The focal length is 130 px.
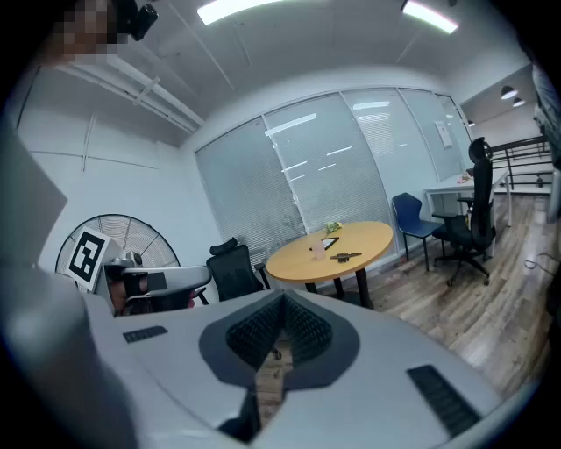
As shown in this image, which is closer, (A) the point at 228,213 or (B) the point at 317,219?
(B) the point at 317,219

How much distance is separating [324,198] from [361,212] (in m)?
0.477

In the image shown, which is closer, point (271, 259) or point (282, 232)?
point (271, 259)

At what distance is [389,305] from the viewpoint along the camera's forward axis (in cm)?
88.5

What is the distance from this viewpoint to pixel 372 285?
4.054 ft

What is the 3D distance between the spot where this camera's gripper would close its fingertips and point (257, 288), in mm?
1418

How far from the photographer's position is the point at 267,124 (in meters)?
1.427

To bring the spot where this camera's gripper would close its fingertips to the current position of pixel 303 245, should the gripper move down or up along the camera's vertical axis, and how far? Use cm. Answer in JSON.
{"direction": "down", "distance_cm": 14.4}

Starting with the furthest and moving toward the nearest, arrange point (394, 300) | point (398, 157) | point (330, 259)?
point (398, 157) > point (394, 300) > point (330, 259)

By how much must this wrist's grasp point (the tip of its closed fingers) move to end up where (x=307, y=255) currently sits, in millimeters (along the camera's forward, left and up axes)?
(795, -182, -169)

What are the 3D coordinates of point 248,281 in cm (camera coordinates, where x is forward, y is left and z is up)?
(135.1, 36.7, -62.2)

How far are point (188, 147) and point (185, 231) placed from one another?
1271mm

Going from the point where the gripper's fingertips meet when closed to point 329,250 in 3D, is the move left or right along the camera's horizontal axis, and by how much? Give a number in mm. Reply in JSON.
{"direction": "right", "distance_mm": 317}

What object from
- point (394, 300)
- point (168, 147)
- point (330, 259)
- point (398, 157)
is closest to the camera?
point (330, 259)

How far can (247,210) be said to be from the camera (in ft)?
5.304

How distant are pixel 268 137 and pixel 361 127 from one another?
1.166 metres

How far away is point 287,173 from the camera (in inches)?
58.58

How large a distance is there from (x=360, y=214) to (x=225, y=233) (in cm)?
172.7

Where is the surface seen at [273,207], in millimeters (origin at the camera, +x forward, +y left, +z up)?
(1570, 100, 198)

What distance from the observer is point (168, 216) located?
124.2cm

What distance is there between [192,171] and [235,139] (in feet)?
2.497

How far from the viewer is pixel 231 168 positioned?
156.3 centimetres

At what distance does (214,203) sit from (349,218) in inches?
67.98

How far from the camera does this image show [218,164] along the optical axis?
5.163ft

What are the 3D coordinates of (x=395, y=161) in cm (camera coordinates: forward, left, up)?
(126.2, -141.9, 77.8)

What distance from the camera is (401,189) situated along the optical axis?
1.295 m
